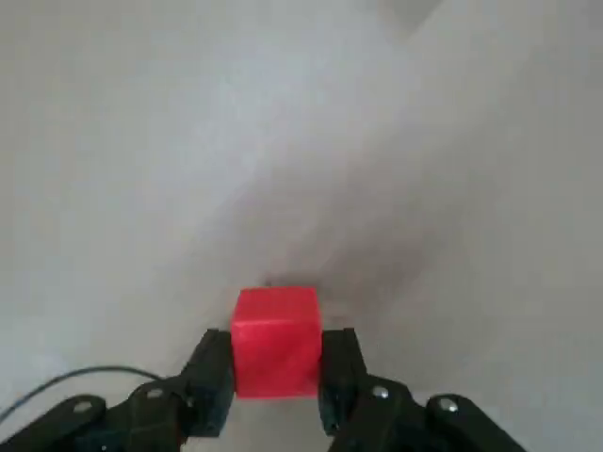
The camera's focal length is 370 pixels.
pixel 151,327 depth (from camera):
20.5 centimeters
which nearer pixel 84,292 or the red magnetic block at pixel 275,340:
the red magnetic block at pixel 275,340
pixel 176,366 distance to camera:
20.9 centimeters
pixel 573,22 depth estimate:
18.6 centimeters
estimated depth of pixel 300,152:
19.2 centimeters
distance from camera to pixel 469,69:
18.8 centimeters
pixel 300,72 z distance from camera:
18.7 centimeters
